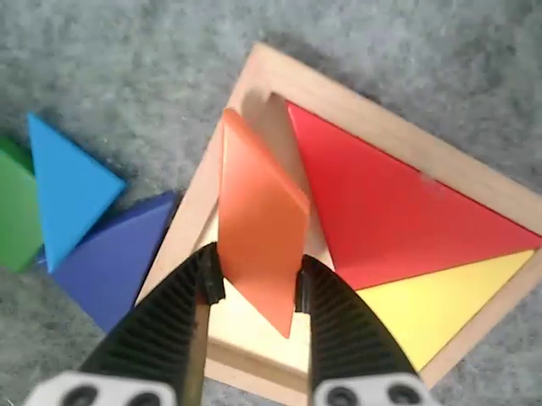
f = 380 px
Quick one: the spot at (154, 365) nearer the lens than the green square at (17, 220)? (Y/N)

Y

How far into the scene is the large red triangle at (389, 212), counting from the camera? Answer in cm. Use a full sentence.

Seen from the camera, the large red triangle at (389, 212) lies at a depth of 12.8 cm.

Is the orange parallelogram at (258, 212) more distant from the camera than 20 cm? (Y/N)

N

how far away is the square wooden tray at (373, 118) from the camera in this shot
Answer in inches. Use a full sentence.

Looking through the camera, the square wooden tray at (373, 118) is about 4.5 in away.

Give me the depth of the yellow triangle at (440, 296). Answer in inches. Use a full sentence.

Seen from the camera, the yellow triangle at (440, 296) lies at a depth of 5.7 in.

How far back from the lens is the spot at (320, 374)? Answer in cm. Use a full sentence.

The distance between the lens and the spot at (320, 374) is 8.0 cm.

